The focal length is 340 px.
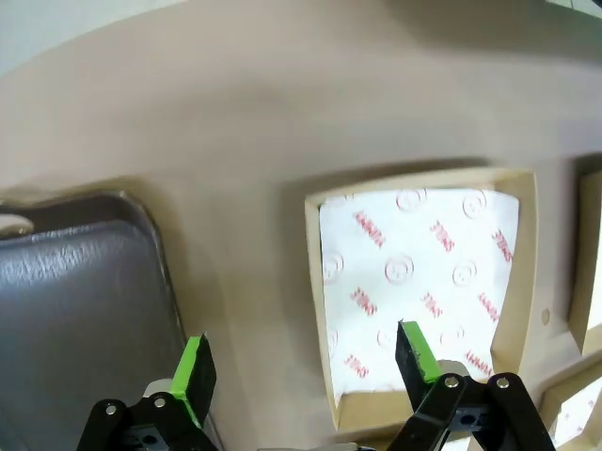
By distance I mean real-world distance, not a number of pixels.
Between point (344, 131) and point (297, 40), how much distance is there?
0.189 ft

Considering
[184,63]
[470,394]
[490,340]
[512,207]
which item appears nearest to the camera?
[470,394]

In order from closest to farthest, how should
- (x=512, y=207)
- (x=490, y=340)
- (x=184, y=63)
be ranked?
(x=184, y=63)
(x=512, y=207)
(x=490, y=340)

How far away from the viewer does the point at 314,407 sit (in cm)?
21.1

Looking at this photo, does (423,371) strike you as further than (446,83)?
No

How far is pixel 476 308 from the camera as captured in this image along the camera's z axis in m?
0.202

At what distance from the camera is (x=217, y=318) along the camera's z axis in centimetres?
19.5

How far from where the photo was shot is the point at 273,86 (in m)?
0.172

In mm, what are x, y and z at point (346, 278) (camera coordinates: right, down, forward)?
(27, 28, 194)

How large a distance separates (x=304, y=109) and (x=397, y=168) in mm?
61

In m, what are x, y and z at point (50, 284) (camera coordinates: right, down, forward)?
(-0.171, 0.037, 0.187)

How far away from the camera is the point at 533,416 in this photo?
67mm

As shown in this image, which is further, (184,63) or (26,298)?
(26,298)

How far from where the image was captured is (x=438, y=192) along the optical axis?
185mm

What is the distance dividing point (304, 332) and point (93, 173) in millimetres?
160

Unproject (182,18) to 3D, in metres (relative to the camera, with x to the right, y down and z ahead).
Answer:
(-0.068, -0.122, 0.161)

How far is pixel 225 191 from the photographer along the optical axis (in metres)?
0.181

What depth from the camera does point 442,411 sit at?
77 mm

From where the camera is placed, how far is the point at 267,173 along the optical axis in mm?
180

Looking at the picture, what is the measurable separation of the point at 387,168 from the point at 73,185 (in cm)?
18.7

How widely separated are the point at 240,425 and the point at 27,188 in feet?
0.725

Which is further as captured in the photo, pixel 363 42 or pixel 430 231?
pixel 430 231

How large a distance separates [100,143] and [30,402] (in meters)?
0.246
